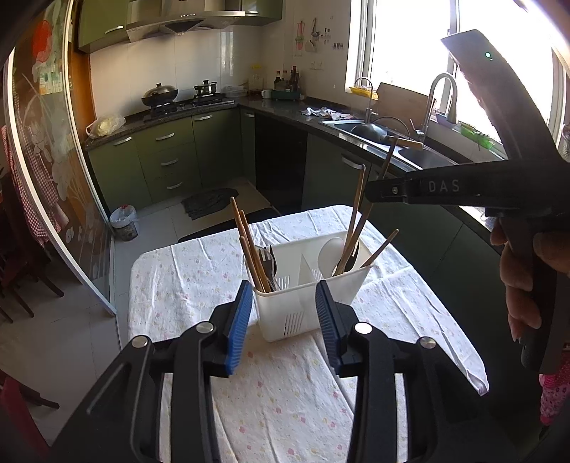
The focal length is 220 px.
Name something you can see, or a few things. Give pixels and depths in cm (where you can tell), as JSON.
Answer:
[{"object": "cloth-covered table", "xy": [285, 392], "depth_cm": 25.8}, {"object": "dark mat", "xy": [210, 203], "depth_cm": 181.8}, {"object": "bin", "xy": [124, 221], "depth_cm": 136.6}, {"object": "glass sliding door", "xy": [54, 177]}, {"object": "sink counter", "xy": [409, 150], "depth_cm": 82.5}, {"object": "white spoon", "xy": [332, 249], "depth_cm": 27.6}]

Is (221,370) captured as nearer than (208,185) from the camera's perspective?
Yes

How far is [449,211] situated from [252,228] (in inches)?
23.32

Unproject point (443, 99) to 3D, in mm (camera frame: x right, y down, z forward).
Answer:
(923, -771, 828)

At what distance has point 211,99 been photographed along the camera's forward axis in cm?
158.5

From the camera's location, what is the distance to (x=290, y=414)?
23.1 cm

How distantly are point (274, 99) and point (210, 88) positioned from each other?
58.6 cm

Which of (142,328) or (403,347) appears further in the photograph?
(142,328)

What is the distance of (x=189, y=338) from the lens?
0.240ft

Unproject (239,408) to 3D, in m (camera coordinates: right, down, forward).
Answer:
(-0.062, 0.250, 0.234)

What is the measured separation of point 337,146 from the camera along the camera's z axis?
88.1 centimetres

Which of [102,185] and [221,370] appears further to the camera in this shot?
[102,185]

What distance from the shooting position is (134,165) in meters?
1.37

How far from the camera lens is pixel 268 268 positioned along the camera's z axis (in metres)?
0.26

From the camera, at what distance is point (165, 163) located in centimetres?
152.8

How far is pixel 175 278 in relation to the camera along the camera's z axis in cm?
40.0

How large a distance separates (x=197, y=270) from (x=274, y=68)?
213.5 centimetres

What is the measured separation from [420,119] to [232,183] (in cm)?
170.8
